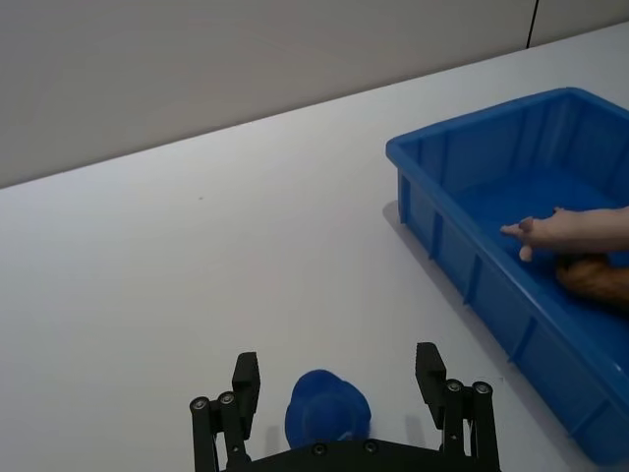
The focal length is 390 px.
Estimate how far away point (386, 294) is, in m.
0.274
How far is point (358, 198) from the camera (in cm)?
34.4
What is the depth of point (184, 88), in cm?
42.9
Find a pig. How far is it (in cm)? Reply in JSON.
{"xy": [576, 230], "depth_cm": 23.2}
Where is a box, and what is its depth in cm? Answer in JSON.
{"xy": [462, 226], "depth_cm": 22.1}
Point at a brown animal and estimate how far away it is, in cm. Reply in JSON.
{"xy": [596, 278], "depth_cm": 23.7}
